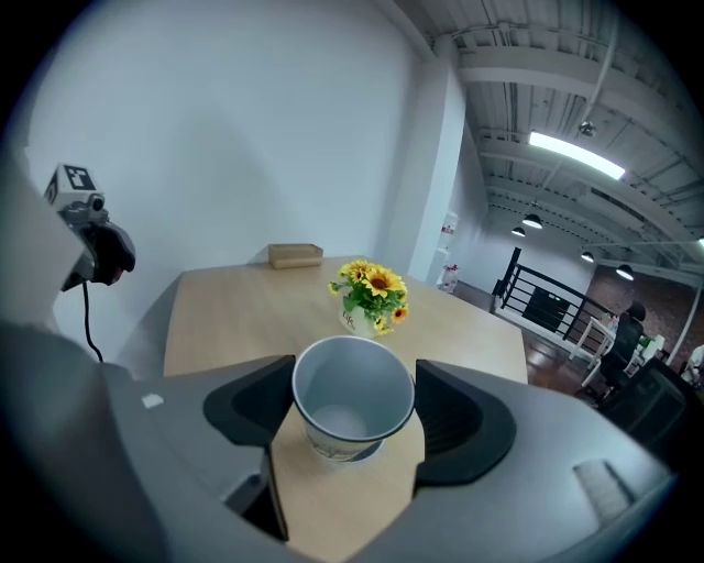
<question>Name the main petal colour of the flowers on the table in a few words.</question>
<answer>Bright yellow</answer>
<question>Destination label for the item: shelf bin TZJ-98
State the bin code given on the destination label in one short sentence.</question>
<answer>The bin code is TZJ-98.</answer>
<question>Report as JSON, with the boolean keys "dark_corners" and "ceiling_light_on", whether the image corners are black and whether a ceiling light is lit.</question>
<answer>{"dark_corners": true, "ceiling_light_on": true}</answer>
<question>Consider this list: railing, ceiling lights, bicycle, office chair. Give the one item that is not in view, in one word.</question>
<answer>Bicycle</answer>
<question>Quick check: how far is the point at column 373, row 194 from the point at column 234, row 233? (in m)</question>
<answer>0.836</answer>
